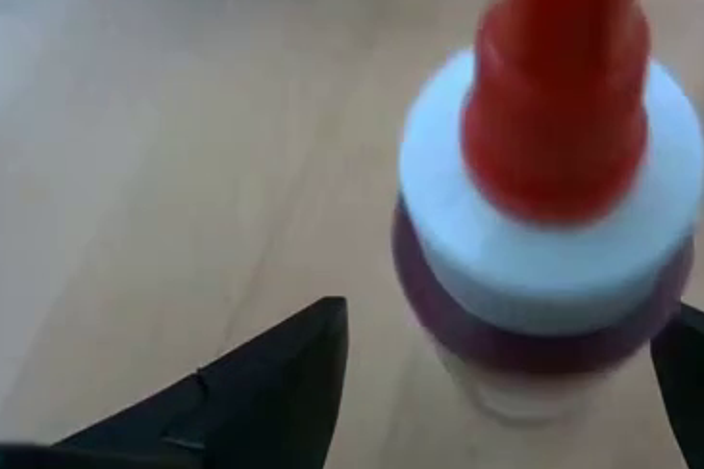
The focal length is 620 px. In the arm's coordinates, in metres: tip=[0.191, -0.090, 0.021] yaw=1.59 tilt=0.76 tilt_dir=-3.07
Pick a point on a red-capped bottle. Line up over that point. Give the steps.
Red-capped bottle: pixel (551, 175)
Spot straight below the gripper: (498, 326)
Gap right in the image ≈ 0.003 m
Gap up in the image ≈ -0.002 m
Image right, in the arm's axes = (cos(yaw), sin(yaw)) = (cos(1.59), sin(1.59)) = (-0.019, 1.000)
Image up, in the arm's axes = (-sin(yaw), cos(yaw)) = (-1.000, -0.019)
Move = gap right × image right + gap up × image up = 0.003 × (-0.019, 1.000) + (-0.002) × (-1.000, -0.019) = (0.002, 0.003) m
Target = tip + move = (0.191, -0.090) + (0.002, 0.003) = (0.193, -0.087) m
Length of the move = √(0.002² + 0.003²) = 0.004 m
Already lined up (within 0.02 m)? 0.004 < 0.02, so yes
